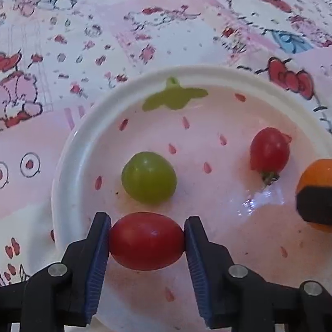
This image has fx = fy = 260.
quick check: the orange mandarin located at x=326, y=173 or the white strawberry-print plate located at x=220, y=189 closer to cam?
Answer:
the orange mandarin
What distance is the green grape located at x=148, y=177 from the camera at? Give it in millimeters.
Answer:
about 145 millimeters
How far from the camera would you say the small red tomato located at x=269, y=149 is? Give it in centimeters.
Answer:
about 15.5 centimeters
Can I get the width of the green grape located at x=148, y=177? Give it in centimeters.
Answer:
about 3.3 centimeters
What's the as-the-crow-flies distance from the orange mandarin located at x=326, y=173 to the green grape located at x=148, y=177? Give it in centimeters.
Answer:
about 10.0 centimeters
